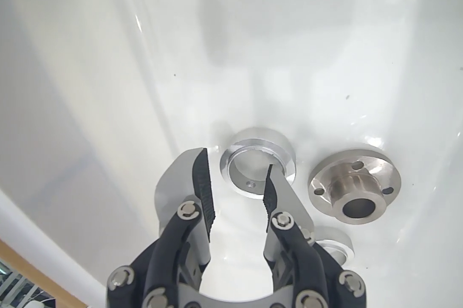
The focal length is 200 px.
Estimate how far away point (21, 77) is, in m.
0.118
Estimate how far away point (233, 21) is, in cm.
9.6
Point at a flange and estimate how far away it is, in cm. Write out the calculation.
Location: (354, 187)
Opposite edges: (321, 160), (386, 208)
Size in pixels = sqrt((386 - 321)^2 + (208 - 160)^2) = 81 px
Real size ≈ 4.6 cm
Depth = focal length * real size / size in pixels = 200 * 4.6 / 81 = 11.4 cm
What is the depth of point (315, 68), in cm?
10.1
